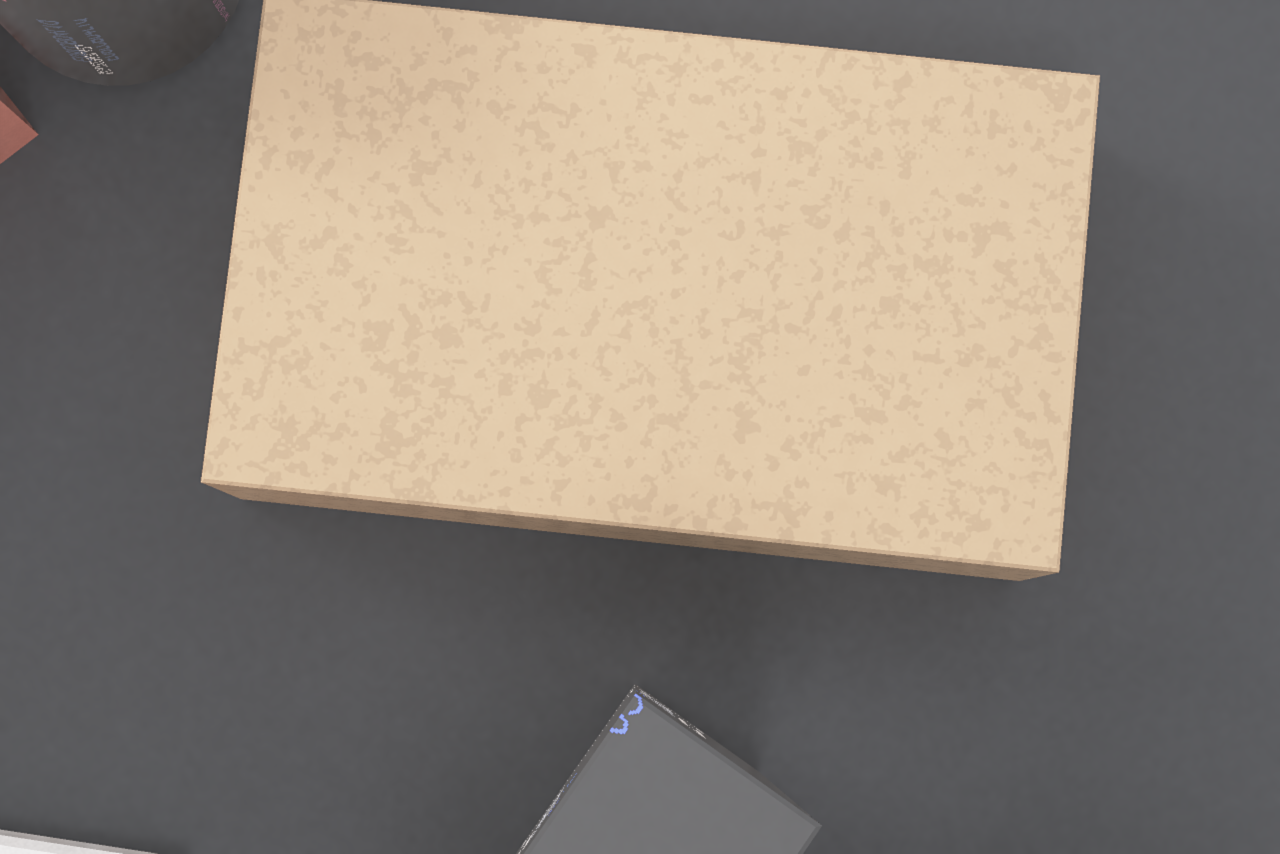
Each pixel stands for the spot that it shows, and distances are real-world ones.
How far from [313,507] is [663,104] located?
0.130 m

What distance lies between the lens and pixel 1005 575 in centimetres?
48.5

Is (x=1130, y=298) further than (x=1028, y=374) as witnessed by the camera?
Yes

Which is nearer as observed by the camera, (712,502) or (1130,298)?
(712,502)

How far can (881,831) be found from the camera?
49.5 centimetres

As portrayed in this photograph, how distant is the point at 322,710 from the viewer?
19.60 inches

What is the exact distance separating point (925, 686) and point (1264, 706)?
0.267 feet

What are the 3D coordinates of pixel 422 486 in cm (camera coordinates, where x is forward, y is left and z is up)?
(45.5, 4.8, -1.3)

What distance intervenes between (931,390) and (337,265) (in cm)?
13.4

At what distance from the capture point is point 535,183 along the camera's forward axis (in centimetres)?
46.3

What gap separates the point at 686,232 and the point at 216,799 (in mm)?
176

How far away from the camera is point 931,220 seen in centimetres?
46.2

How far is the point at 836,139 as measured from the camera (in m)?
0.464

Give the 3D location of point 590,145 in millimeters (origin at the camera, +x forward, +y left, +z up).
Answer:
(464, 11, 63)

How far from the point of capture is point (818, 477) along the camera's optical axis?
1.495 feet

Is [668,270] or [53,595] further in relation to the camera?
[53,595]

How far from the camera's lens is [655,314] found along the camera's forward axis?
0.460 meters
